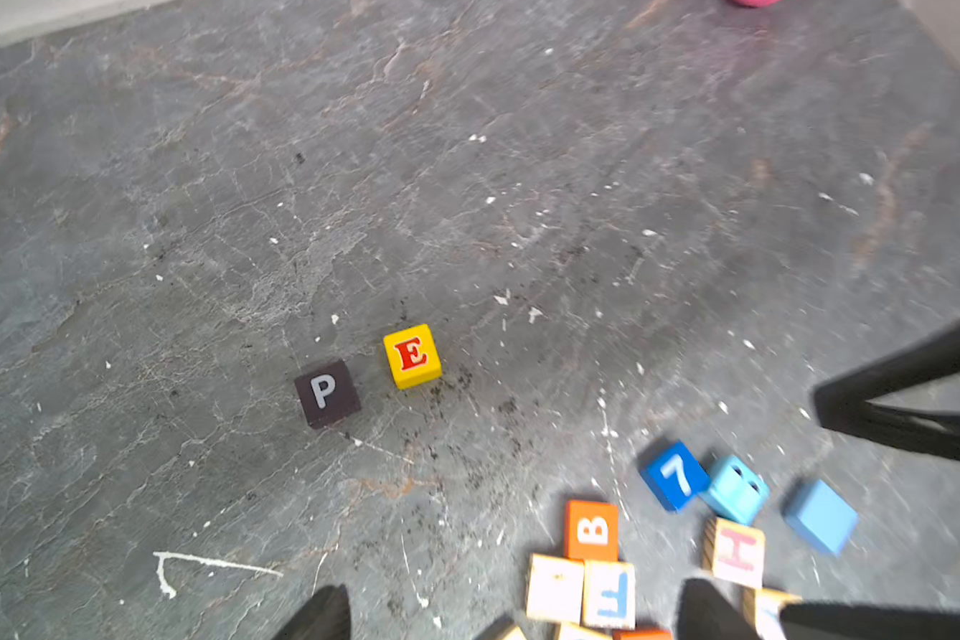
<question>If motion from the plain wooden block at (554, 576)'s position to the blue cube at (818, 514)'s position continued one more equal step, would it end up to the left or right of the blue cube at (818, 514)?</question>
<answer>right</answer>
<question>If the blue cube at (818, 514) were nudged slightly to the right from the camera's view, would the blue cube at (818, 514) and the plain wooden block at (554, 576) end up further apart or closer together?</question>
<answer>further apart</answer>
